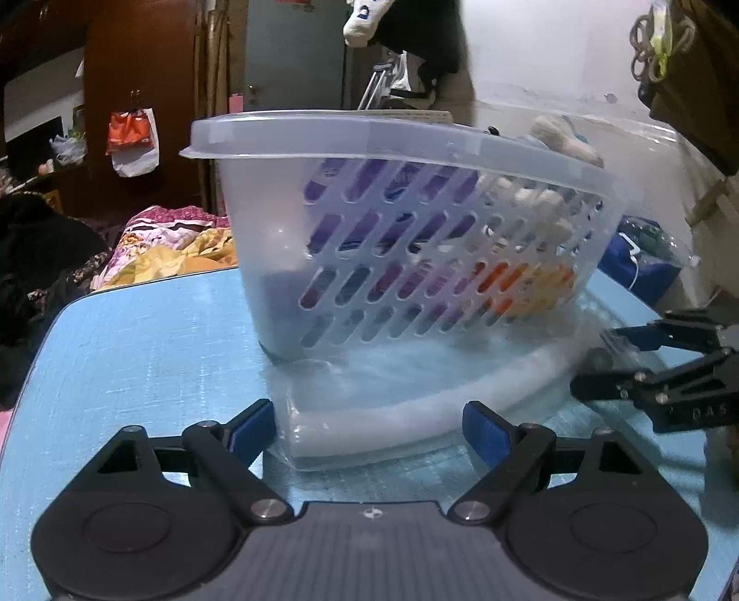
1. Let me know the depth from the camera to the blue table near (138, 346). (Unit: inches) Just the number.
7.3
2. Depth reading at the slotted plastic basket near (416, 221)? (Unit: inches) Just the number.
5.8
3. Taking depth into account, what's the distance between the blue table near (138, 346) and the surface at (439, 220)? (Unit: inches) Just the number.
7.6
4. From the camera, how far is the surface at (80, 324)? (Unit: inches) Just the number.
7.7
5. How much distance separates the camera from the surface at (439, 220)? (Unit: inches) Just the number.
5.9
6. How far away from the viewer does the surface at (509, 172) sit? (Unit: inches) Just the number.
5.1
